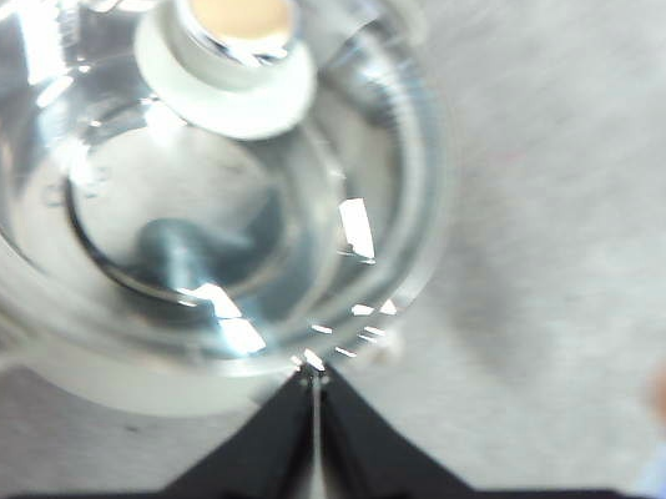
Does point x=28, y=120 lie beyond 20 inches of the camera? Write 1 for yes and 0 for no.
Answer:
0
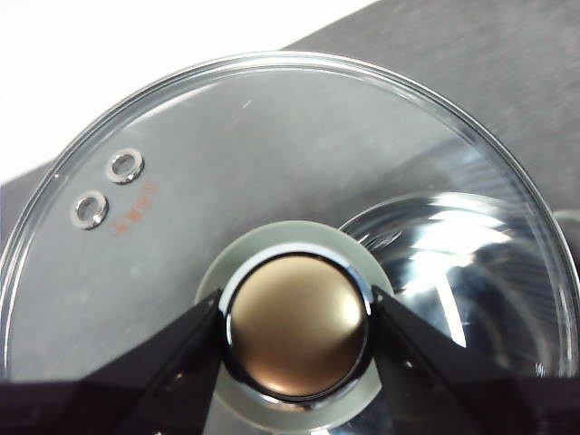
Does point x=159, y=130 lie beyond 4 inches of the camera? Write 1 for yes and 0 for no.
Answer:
1
